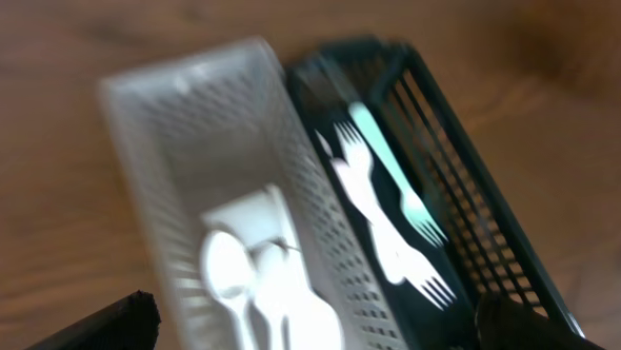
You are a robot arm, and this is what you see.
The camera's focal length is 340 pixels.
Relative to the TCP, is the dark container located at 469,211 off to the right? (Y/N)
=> Y
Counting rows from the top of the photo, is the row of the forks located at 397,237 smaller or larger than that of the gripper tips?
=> smaller
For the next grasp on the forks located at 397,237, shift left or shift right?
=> right
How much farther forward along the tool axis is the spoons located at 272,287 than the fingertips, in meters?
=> 0.161 metres
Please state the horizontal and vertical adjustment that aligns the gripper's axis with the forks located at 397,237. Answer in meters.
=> 0.077 metres right, 0.105 metres down
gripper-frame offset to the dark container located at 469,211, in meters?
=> 0.133 metres right, 0.071 metres down, 0.182 metres forward
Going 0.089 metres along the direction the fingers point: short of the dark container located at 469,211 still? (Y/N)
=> Y
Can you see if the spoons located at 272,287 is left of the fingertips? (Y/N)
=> Y
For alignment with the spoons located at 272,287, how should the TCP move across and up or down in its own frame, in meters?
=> 0.036 metres left, 0.136 metres down
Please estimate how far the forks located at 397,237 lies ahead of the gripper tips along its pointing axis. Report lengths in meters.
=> 0.193 metres
